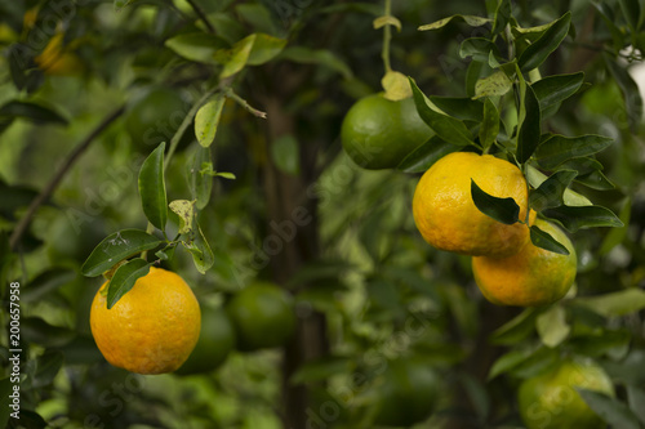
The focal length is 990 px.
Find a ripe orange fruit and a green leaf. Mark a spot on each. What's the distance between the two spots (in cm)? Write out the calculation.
Ripe orange fruit: at (459, 209), depth ≈ 58.9 cm
Green leaf: at (154, 188), depth ≈ 62.3 cm
Difference across the image ≈ 18.9 cm
Depth difference = 62.3 − 58.9 = 3.4 cm
Total distance = √(difference across the image² + depth difference²) = √(18.9² + 3.4²) = 19.2 cm
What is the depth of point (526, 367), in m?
0.810
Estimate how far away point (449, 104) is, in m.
0.631
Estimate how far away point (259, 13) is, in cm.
81.2
